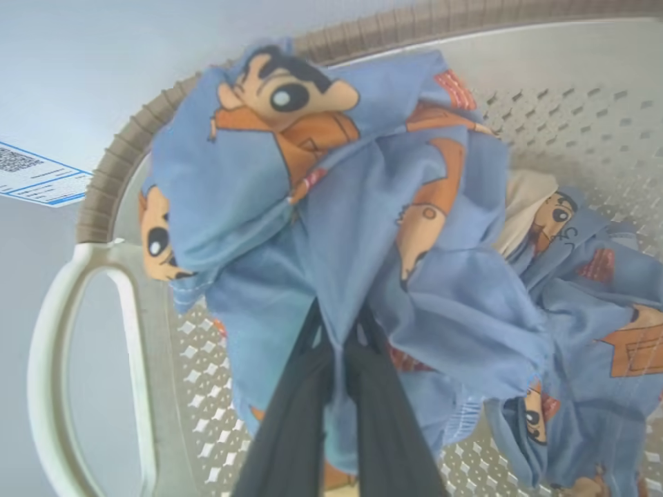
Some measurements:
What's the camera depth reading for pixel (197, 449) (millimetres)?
The depth is 164 millimetres.
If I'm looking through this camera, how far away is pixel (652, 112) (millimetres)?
The camera is 148 millimetres from pixel (652, 112).
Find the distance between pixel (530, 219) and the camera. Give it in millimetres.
Depth: 193 millimetres.
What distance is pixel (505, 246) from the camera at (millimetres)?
Roughly 193 millimetres from the viewpoint.
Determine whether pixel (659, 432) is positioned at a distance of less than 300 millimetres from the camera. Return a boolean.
true
